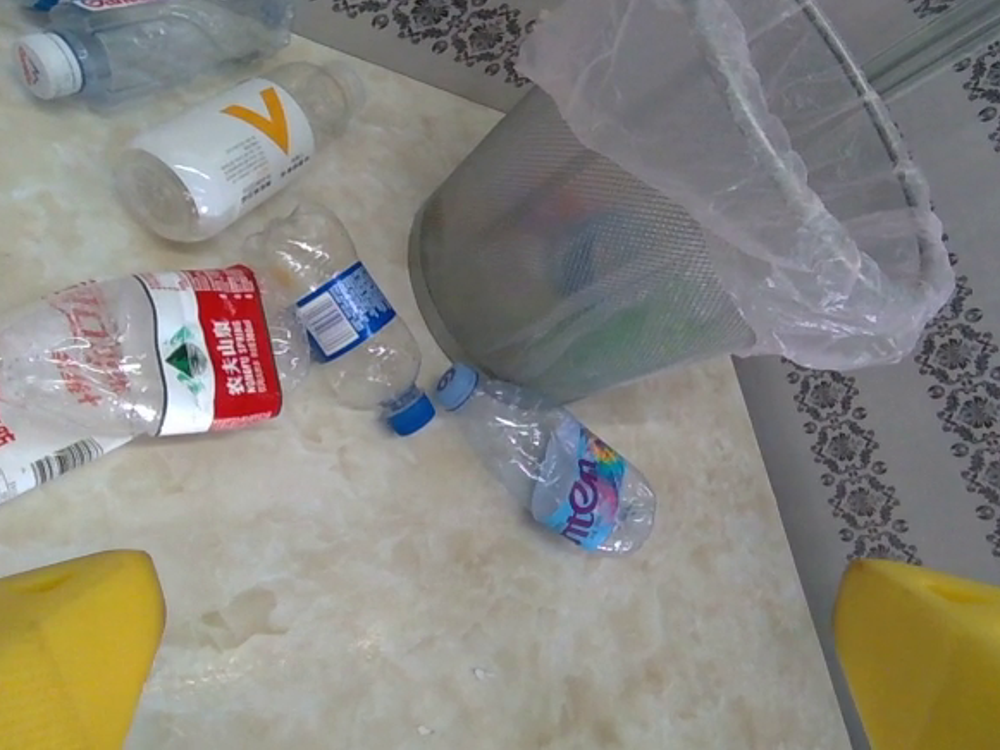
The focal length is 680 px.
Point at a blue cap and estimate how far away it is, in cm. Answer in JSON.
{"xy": [456, 384], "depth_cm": 45.6}
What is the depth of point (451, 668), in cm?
42.1
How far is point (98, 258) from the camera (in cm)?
37.5
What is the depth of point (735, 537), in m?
0.667
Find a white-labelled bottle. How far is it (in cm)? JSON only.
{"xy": [197, 172], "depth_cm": 36.3}
